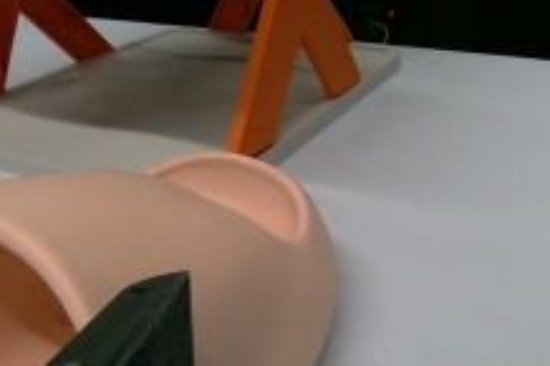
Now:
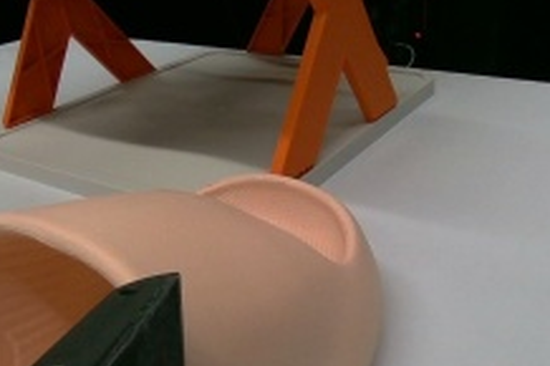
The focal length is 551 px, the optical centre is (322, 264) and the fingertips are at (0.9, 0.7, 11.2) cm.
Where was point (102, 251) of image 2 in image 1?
[19, 231]
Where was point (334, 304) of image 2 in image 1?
[284, 282]
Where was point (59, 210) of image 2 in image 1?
out of view
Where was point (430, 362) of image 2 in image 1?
[388, 339]
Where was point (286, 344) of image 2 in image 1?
[228, 325]
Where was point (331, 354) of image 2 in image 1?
[280, 334]
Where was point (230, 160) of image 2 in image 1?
[189, 140]
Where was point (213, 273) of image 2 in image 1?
[148, 254]
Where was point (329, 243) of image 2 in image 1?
[280, 222]
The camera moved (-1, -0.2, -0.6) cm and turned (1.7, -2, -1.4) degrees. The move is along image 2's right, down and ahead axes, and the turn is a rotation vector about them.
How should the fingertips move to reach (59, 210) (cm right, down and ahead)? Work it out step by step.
In image 1: out of view, so can't triangulate
Depth by eye: about 14.0 cm
Right of the camera = (x - centre x) * depth / focal length = (59 - 322) * 14.0 / 551 = -6.7 cm
Down from the camera = (y - centre y) * depth / focal length = (210 - 264) * 14.0 / 551 = -1.4 cm
From the fingertips = (right, down, depth) - fingertips = (-6.7, -1.4, 14.0) - (0.9, 0.7, 11.2) = (-7.6, -2.1, 2.8) cm
Between the fingers? no
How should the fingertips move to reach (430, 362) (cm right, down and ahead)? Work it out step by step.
In image 1: (388, 339)
Lens distortion: small
With the camera's turn undone = (388, 339) rotated by (-1.7, 2, 1.4) degrees = (406, 358)
Shift in x = 406 - 430 = -24 px
Pixels from centre = 406 - 322 = 84 px
Depth = (focal length * move right - pixels from centre * move ahead) / shift = (551 * (-1) - 84 * (-0.6)) / (-24) = (-551 - (-50.4)) / (-24) = -500.6 / (-24) = 20.9 cm
Right of the camera = (x - centre x) * depth / focal length = (430 - 322) * 20.9 / 551 = 4.1 cm
Down from the camera = (y - centre y) * depth / focal length = (362 - 264) * 20.9 / 551 = 3.7 cm
From the fingertips = (right, down, depth) - fingertips = (4.1, 3.7, 20.9) - (0.9, 0.7, 11.2) = (3.2, 3.0, 9.7) cm
Between the fingers? no
